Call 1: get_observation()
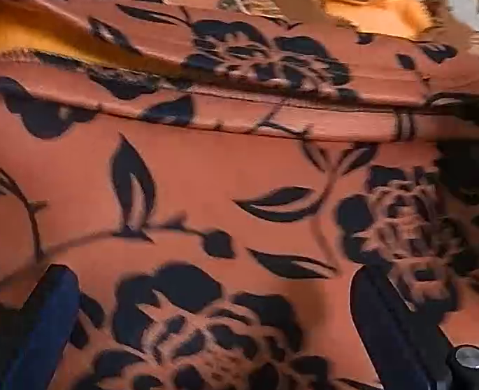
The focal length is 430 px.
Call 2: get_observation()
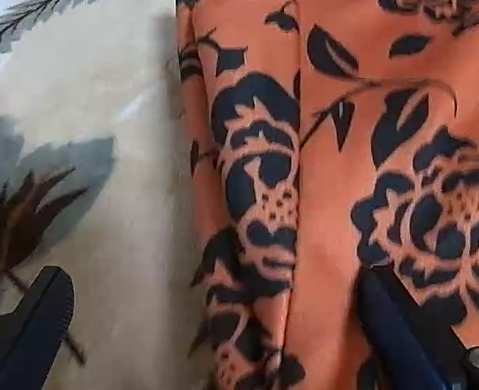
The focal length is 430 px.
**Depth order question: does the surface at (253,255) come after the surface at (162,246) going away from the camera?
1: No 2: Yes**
1

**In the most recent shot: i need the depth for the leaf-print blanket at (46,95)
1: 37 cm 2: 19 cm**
2

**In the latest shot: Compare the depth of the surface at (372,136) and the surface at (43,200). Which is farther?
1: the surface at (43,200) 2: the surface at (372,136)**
1

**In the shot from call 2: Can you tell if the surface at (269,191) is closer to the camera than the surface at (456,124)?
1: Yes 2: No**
1

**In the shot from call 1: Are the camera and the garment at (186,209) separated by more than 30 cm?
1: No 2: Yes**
1

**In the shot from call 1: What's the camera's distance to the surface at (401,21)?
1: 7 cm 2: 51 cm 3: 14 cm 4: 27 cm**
4

